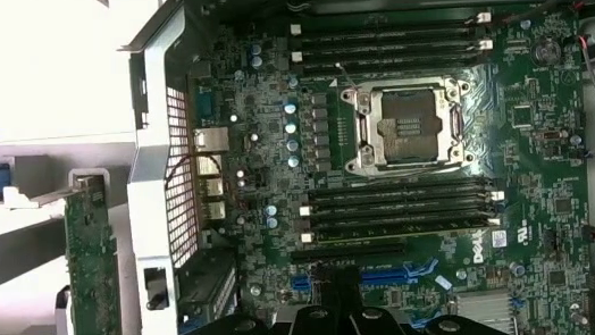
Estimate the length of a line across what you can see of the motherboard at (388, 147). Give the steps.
True size ≈ 23.3 cm
Opposite edges: (382, 13), (397, 308)
Apparent size = √((397 - 382)² + (308 - 13)²) = 295 px
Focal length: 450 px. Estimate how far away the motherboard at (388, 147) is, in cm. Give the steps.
Distance = focal length · true size / apparent size = 450 · 23.3 / 295 = 35.5 cm
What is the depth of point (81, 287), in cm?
29.8
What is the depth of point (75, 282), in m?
0.292
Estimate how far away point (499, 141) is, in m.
0.353
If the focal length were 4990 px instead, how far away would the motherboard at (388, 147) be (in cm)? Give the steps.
Distance = focal length · true size / apparent size = 4990 · 23.3 / 295 = 394.1 cm
